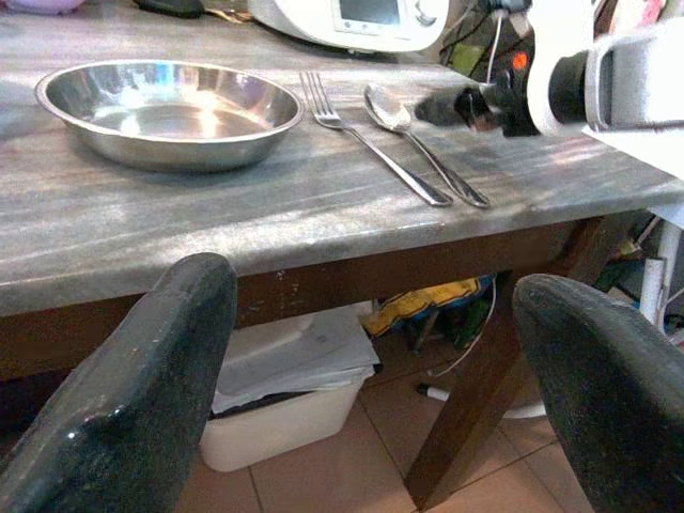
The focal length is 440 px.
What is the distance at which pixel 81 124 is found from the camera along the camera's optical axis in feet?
0.740

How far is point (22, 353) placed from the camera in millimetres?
196

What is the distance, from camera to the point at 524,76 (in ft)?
0.932

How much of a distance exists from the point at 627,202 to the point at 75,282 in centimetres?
40.0

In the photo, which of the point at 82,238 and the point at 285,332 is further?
the point at 285,332

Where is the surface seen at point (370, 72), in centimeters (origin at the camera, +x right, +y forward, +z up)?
(3.1, 56.0, 23.8)

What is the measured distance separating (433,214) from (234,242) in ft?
0.421

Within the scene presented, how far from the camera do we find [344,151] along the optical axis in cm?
33.1

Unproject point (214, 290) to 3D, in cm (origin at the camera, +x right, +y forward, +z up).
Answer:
(-2.6, 8.4, -0.7)

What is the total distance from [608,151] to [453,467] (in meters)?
0.555

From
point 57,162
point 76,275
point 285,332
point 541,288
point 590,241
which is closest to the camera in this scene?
point 541,288

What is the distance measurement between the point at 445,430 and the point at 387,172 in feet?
1.785

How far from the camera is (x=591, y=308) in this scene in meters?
0.077

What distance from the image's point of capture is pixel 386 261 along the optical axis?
0.285 metres

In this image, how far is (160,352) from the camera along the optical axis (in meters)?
0.063

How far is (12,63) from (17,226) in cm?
24.9

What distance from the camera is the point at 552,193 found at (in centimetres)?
33.1

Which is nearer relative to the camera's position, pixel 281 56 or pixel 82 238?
pixel 82 238

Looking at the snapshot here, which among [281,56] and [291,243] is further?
[281,56]

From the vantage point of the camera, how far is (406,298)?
0.917m

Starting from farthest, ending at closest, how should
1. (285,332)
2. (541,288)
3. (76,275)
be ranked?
(285,332), (76,275), (541,288)

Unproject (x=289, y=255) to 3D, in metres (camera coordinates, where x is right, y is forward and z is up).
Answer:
(-0.031, 0.229, -0.001)

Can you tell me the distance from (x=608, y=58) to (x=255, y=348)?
0.643m
